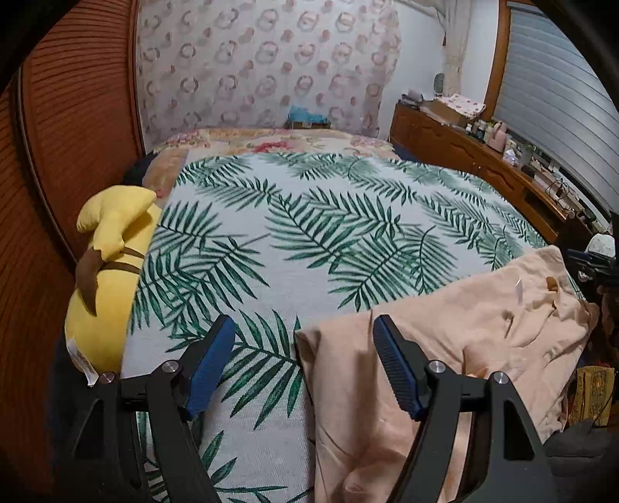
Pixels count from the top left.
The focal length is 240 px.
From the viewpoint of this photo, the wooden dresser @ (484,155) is 1110 millimeters away.
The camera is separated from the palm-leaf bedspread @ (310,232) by 227 millimeters.
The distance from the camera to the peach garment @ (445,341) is 135 millimeters.
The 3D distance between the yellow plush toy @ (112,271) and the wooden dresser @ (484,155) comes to 1806 millimeters.
